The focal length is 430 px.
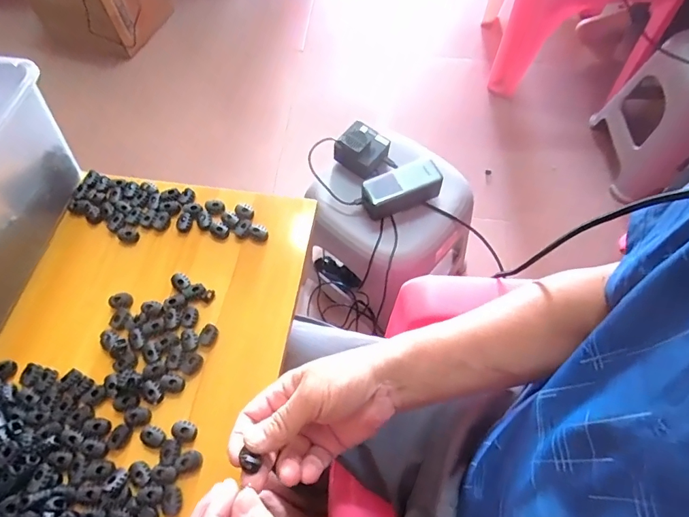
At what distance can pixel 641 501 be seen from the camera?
0.758ft

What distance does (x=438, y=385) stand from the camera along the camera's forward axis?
35.4 centimetres

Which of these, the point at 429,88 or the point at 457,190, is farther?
the point at 429,88

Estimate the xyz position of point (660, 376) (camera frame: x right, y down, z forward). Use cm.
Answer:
(17.3, 6.5, 23.8)

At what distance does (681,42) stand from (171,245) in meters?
1.293

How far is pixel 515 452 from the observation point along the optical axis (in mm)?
342

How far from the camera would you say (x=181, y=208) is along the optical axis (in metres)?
0.508

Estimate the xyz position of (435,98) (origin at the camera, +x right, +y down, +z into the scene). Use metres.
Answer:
(0.321, -0.564, 1.530)

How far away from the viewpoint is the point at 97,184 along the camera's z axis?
522 millimetres

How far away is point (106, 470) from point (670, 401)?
425mm

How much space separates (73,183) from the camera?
51.4 cm

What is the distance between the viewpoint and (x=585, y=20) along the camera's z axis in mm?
1273

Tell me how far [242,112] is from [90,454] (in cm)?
115.1

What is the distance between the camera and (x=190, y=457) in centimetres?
38.4

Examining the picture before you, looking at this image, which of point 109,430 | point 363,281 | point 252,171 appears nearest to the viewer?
point 109,430

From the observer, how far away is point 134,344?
43.4 centimetres

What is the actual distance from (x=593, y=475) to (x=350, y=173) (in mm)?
610

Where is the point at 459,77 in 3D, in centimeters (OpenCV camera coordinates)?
(37.4, -58.6, 140.6)

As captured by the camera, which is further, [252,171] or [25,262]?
[252,171]

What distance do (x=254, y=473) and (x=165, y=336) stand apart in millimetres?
188

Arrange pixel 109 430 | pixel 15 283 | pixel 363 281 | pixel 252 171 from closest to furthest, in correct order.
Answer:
pixel 109 430 → pixel 15 283 → pixel 363 281 → pixel 252 171

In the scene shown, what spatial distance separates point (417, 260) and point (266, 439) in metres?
0.496

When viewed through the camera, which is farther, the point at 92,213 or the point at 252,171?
the point at 252,171
